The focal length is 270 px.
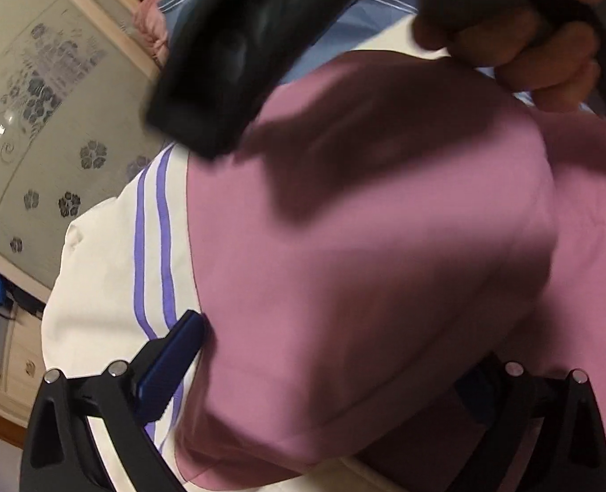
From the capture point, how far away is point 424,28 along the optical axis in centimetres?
6.7

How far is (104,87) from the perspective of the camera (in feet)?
1.825

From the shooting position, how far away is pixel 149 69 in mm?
632

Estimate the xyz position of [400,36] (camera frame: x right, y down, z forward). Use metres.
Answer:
(0.127, -0.278, 0.265)

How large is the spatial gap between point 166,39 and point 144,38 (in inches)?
7.82

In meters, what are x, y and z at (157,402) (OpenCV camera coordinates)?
(-0.048, 0.051, 0.068)

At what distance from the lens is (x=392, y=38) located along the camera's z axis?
27.3 centimetres

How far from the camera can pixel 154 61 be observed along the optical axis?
63.2 centimetres

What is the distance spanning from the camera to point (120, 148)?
66.5 cm

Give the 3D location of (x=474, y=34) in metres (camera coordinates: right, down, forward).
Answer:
(0.058, -0.072, 0.057)

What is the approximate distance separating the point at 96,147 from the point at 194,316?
827mm

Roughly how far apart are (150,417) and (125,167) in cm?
86.0

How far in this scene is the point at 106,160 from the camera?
642mm

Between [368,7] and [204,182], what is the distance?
46.1 centimetres

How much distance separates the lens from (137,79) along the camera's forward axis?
0.625 metres

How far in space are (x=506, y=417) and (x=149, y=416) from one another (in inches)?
3.93

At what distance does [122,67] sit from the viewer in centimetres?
57.1
